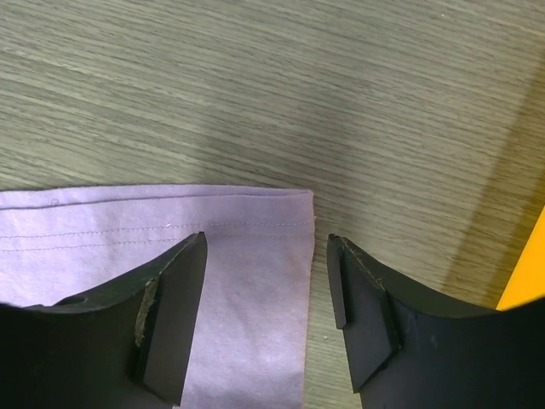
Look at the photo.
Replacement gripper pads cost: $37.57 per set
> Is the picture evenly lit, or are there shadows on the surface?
There are soft shadows on the surface
> Is point (431, 45) nearer to the point the photo was taken from than point (252, 365)? Write 1 for yes and 0 for no.
1
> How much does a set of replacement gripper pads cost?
$37.57 per set
> For this image, is the spot at (128, 226) less than 9.2 in away from the camera? Write 1 for yes and 0 for no.
1
> Would point (137, 213) be more than 10 in from the camera in this shot? Write 1 for yes and 0 for no.
0
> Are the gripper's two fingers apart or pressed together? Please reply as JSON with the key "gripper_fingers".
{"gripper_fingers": "apart"}
> Can you tell how far point (421, 155) is from the camera?
6.0 in.
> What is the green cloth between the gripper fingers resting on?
The cloth is actually light purple, and it rests on a grey-brown surface with a wood-grain look.
